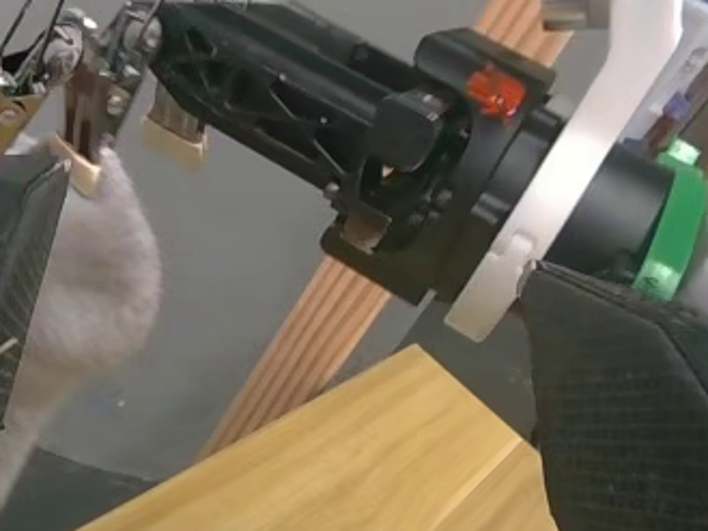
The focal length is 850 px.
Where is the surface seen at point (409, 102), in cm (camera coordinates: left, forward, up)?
(-1.1, 16.9, 3.3)

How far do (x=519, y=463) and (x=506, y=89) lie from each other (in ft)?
1.179

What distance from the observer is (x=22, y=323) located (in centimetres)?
8.3

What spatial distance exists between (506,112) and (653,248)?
0.132 ft

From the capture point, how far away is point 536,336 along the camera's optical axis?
0.109 m

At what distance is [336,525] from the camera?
0.410 meters

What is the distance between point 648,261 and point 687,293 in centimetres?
1.4

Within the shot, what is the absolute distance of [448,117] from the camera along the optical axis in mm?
175

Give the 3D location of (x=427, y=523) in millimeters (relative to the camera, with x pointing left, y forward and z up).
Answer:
(-34, 433, -126)

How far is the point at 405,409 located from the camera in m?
0.505

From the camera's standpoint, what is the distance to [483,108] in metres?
0.176

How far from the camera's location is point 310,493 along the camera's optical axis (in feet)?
1.379

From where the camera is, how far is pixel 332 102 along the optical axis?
171mm

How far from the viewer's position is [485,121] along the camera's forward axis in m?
0.176

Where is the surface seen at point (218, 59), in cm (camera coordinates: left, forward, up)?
(2.9, 17.5, 4.4)
